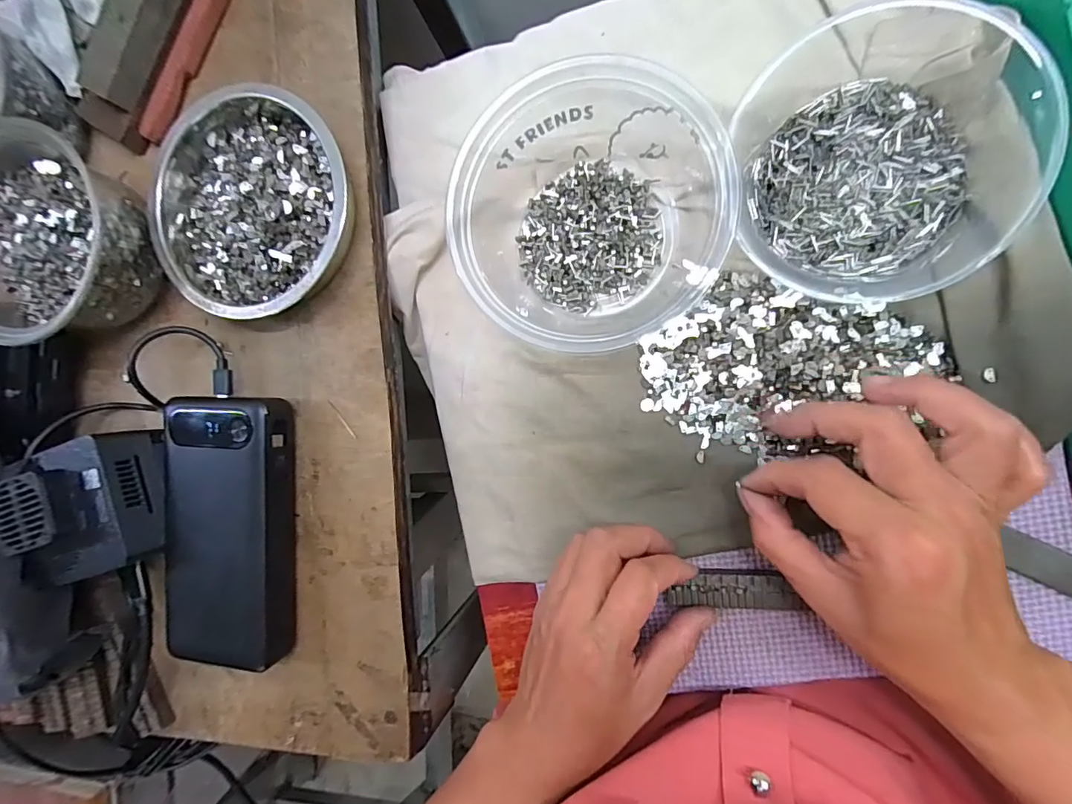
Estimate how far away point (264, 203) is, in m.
0.259
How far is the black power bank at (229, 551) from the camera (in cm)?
29.3
